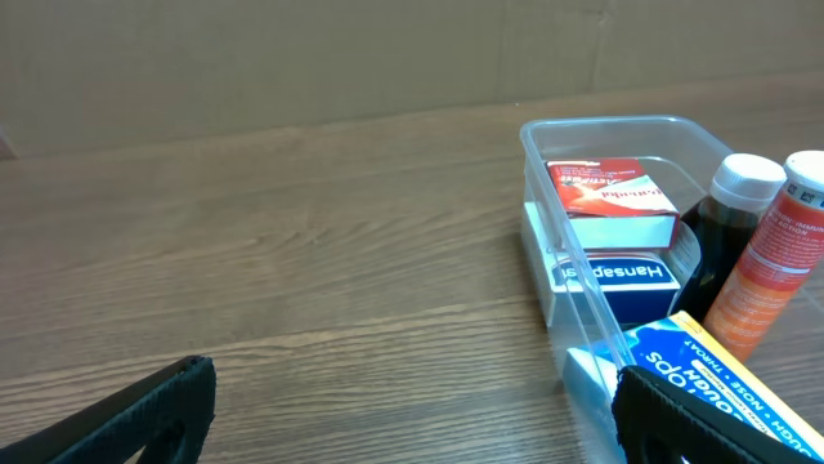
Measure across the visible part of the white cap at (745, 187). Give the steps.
Actual size ≈ 3.3 cm
Edges: (735, 208), (760, 157)
Size in the image = sqrt((760 - 735)^2 + (208 - 157)^2) = 57 px
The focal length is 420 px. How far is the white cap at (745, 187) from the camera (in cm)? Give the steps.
Distance = focal length * actual size / size in the image = 420 * 3.3 / 57 = 24.3 cm
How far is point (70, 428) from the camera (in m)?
0.06
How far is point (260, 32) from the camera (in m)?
0.51
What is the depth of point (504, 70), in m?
0.59
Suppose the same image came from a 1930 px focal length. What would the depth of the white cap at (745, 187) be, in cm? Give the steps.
Distance = focal length * actual size / size in the image = 1930 * 3.3 / 57 = 111.7 cm
